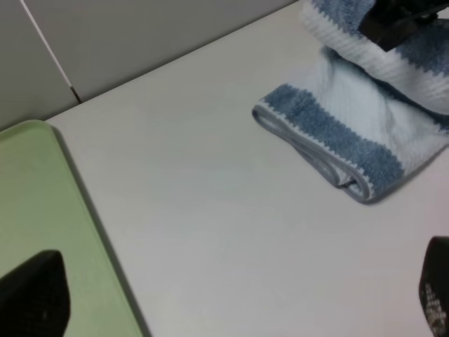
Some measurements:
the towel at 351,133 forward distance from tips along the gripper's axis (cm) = 35.0
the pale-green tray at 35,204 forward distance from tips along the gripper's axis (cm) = 34.8
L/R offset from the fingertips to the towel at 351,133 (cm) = right: 13.4
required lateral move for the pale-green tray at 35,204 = left
